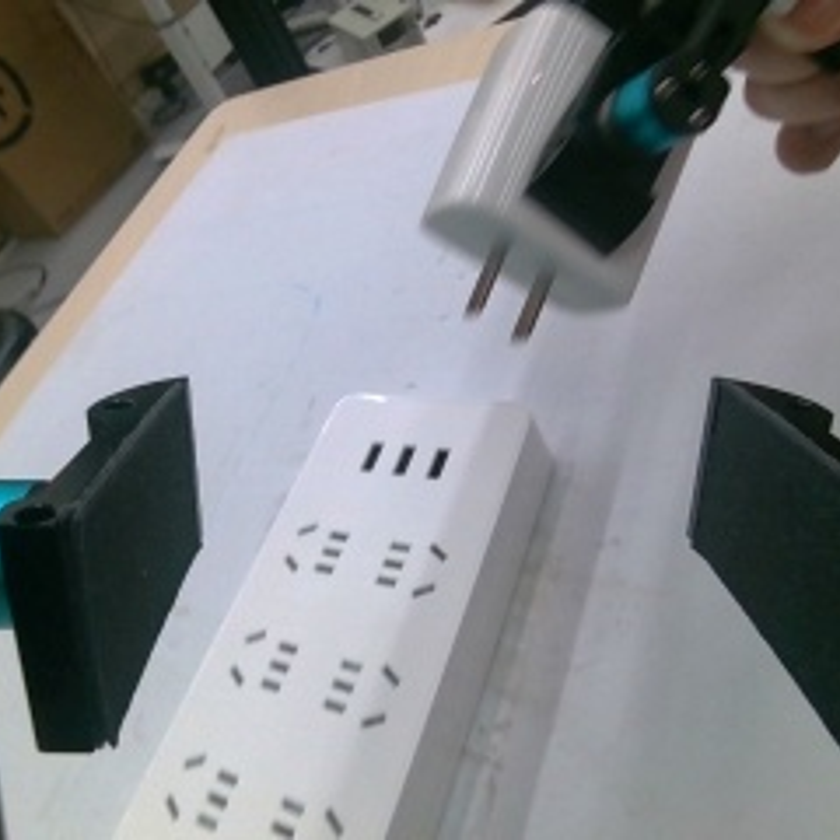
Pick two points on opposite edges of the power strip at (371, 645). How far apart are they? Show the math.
Actual span ~ 9.0 cm
Edges: (242, 584), (477, 695)
Span in pixels = sqrt((477 - 242)**2 + (695 - 584)**2) = 260 px
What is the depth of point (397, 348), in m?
0.375
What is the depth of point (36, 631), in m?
0.075
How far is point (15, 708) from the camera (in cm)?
31.5
